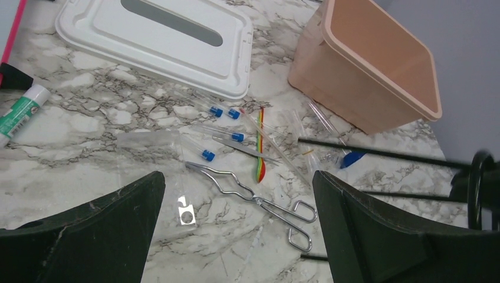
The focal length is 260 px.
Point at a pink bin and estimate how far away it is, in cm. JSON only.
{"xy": [363, 70], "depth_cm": 42.4}
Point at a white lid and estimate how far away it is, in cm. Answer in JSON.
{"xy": [188, 43], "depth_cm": 42.6}
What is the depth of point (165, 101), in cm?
38.6
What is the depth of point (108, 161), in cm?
32.0
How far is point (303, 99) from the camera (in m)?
0.531
